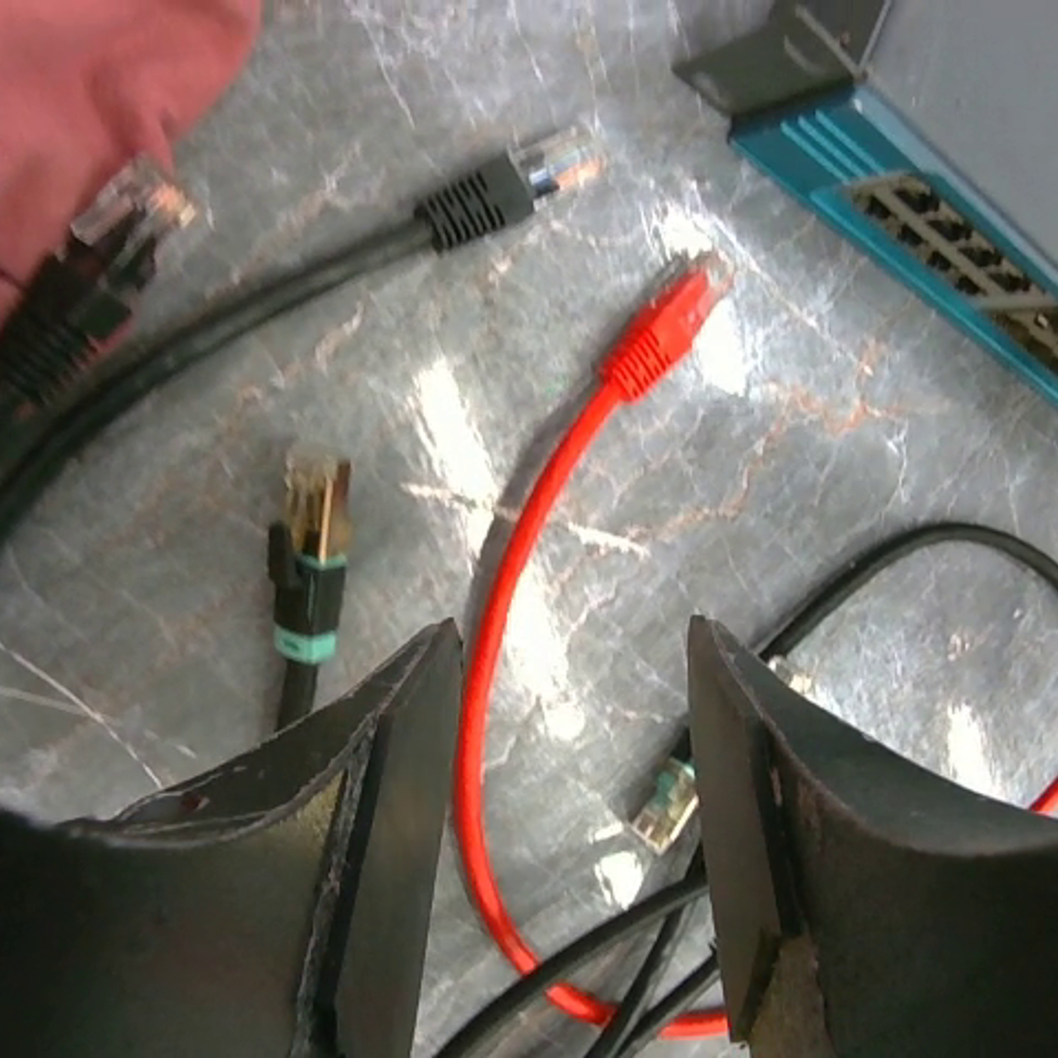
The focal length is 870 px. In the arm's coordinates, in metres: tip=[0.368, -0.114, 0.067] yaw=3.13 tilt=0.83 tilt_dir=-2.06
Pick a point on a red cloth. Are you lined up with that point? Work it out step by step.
Red cloth: pixel (7, 109)
Spot straight below the gripper: (459, 576)
Gap right in the picture: about -0.078 m
Gap up in the picture: about 0.081 m
Picture right, in the arm's axes = (cos(yaw), sin(yaw)) = (cos(3.13), sin(3.13)) = (-1.000, 0.012)
Picture up, in the arm's axes = (-sin(yaw), cos(yaw)) = (-0.012, -1.000)
Move = gap right * picture right + gap up * picture up = -0.078 * (-1.000, 0.012) + 0.081 * (-0.012, -1.000) = (0.077, -0.082) m
Goal = tip + move = (0.368, -0.114) + (0.077, -0.082) = (0.445, -0.196) m
Length of the move = sqrt(0.077^2 + (-0.082)^2) = 0.112 m
Lined up (within 0.02 m)? 0.112 >= 0.02, so no
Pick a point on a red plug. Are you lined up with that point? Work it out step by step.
Red plug: pixel (664, 329)
Spot straight below the gripper: (459, 576)
Gap right in the picture: about 0.047 m
Gap up in the picture: about 0.057 m
Picture right, in the arm's axes = (cos(yaw), sin(yaw)) = (cos(3.13), sin(3.13)) = (-1.000, 0.012)
Picture up, in the arm's axes = (-sin(yaw), cos(yaw)) = (-0.012, -1.000)
Move = gap right * picture right + gap up * picture up = 0.047 * (-1.000, 0.012) + 0.057 * (-0.012, -1.000) = (-0.048, -0.056) m
Goal = tip + move = (0.368, -0.114) + (-0.048, -0.056) = (0.320, -0.170) m
Length of the move = sqrt((-0.048)^2 + (-0.056)^2) = 0.074 m
Lined up (within 0.02 m)? 0.074 >= 0.02, so no
